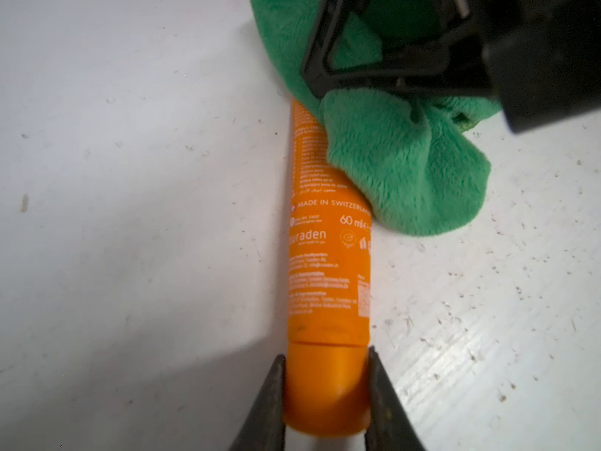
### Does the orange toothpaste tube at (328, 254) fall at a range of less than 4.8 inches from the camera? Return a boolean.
True

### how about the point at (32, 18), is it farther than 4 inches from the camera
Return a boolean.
True

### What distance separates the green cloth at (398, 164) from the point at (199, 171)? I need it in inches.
The 3D distance between the green cloth at (398, 164) and the point at (199, 171) comes to 3.5 inches.

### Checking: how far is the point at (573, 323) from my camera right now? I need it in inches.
Along the camera's viewing axis, the point at (573, 323) is 4.0 inches out.

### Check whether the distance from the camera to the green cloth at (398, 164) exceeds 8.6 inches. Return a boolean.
False

